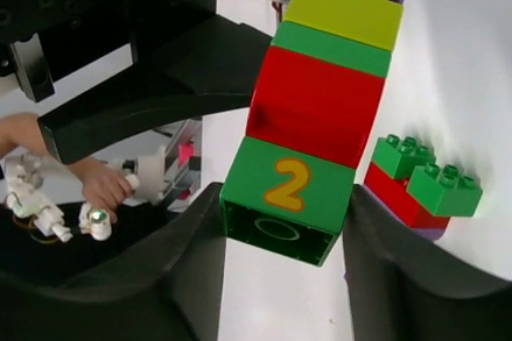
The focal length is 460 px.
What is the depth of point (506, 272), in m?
0.262
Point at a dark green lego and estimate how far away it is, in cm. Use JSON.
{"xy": [397, 157], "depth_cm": 31.8}
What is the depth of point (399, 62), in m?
0.377
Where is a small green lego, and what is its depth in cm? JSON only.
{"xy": [446, 192], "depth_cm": 27.5}
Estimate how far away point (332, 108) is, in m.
0.119
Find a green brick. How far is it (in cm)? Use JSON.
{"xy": [303, 233], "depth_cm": 12.5}
